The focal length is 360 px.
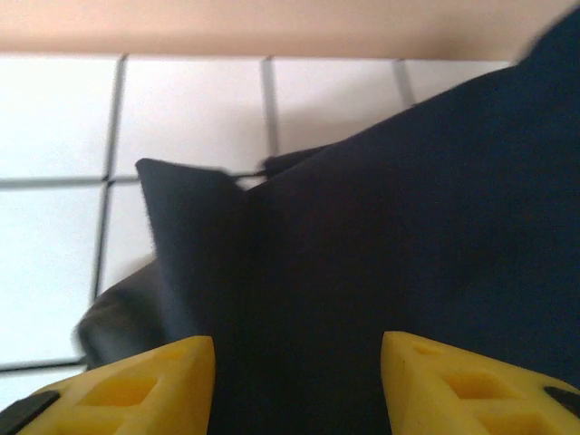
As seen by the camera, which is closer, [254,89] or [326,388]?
[326,388]

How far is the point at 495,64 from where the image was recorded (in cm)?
28.0

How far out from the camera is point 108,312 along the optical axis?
145 millimetres

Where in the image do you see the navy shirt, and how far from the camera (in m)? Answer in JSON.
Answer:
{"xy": [408, 226], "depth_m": 0.158}

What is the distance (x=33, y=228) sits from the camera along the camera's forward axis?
19.3cm

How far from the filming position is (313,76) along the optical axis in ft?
0.833

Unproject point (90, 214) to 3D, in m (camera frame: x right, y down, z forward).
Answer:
(-0.112, -0.004, 0.200)

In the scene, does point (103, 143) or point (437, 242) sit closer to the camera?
point (437, 242)

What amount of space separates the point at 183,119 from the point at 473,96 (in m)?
0.167

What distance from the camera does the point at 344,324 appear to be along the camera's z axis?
0.479 feet

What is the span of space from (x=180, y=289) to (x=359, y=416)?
0.267ft

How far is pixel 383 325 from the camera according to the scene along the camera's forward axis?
145 mm

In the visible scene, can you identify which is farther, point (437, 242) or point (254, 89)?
point (254, 89)

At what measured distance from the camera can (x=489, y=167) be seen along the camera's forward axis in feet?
0.514

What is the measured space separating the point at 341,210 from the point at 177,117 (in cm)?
13.2

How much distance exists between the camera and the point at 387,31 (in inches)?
10.03

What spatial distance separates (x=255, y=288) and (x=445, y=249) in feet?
0.272

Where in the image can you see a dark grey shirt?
[113, 318]

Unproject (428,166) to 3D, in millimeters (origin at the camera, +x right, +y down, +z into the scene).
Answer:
(63, -25, 163)
